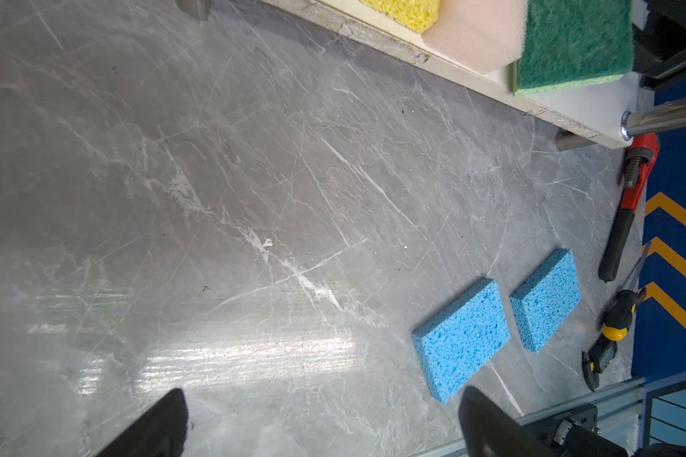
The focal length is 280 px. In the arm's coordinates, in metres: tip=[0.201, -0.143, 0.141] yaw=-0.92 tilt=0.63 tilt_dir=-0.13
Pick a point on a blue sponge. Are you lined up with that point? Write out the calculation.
Blue sponge: pixel (466, 333)
Spot straight below the gripper: (247, 312)
Offset right in the image ≈ 0.221 m
Offset up in the image ≈ -0.044 m
Image right, in the arm's axes = (cos(yaw), sin(yaw)) = (cos(-0.92), sin(-0.92)) = (0.606, -0.796)
Image up, in the arm's axes = (-sin(yaw), cos(yaw)) = (0.796, 0.606)
Move = offset right · image right + offset up · image up = 0.221 · (0.606, -0.796) + (-0.044) · (0.796, 0.606) = (0.099, -0.203) m
Target = tip + move = (0.201, -0.143) + (0.099, -0.203) = (0.300, -0.346) m
Length of the move = √(0.099² + (-0.203)²) = 0.226 m
Lined up (within 0.02 m)? 0.226 ≥ 0.02, so no
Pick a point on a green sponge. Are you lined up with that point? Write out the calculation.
Green sponge: pixel (577, 46)
Spot straight below the gripper: (247, 312)
Offset right in the image ≈ 0.228 m
Offset up in the image ≈ 0.185 m
Image right, in the arm's axes = (cos(yaw), sin(yaw)) = (cos(-0.92), sin(-0.92)) = (0.606, -0.796)
Image up, in the arm's axes = (-sin(yaw), cos(yaw)) = (0.796, 0.606)
Move = offset right · image right + offset up · image up = 0.228 · (0.606, -0.796) + 0.185 · (0.796, 0.606) = (0.285, -0.069) m
Target = tip + move = (0.201, -0.143) + (0.285, -0.069) = (0.486, -0.212) m
Length of the move = √(0.285² + (-0.069)²) = 0.293 m
Lined up (within 0.02 m)? 0.293 ≥ 0.02, so no
